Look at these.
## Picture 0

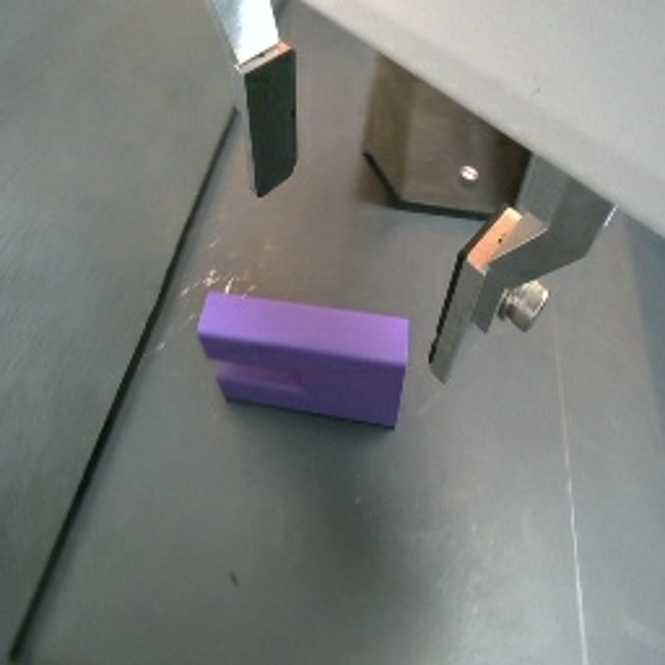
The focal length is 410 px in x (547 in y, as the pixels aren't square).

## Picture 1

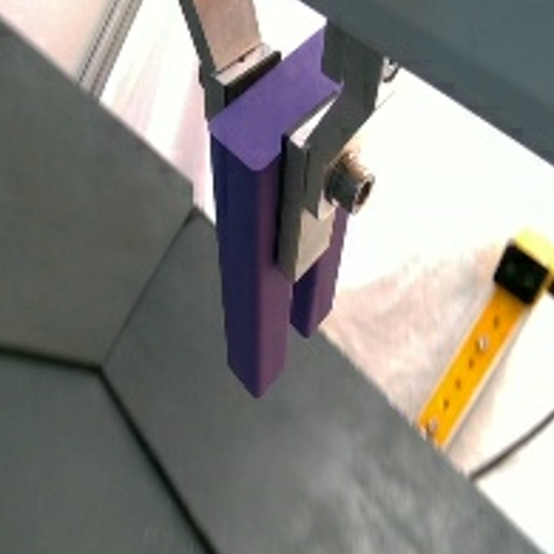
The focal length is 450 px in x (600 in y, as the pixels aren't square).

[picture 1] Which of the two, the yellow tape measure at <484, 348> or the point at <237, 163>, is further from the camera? the yellow tape measure at <484, 348>
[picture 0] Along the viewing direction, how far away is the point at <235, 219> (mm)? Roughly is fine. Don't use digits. two hundred ninety-nine millimetres
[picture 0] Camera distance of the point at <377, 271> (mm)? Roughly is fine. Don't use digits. two hundred seventy-two millimetres
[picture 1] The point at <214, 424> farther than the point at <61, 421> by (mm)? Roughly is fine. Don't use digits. sixty-five millimetres
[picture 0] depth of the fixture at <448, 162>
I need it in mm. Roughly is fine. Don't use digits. three hundred two millimetres
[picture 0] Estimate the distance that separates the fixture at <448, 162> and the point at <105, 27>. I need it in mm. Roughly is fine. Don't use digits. two hundred fifty-three millimetres
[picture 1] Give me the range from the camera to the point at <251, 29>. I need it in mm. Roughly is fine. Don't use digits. one hundred thirty-two millimetres
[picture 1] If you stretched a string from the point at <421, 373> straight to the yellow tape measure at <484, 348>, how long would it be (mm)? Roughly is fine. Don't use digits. seventy-nine millimetres
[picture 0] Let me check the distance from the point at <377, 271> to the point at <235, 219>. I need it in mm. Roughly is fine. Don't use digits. one hundred ten millimetres
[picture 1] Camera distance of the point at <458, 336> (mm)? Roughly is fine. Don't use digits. five hundred nine millimetres
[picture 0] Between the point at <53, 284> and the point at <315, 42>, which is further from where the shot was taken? the point at <315, 42>
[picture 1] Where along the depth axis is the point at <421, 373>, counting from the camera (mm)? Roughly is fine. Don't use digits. five hundred nineteen millimetres
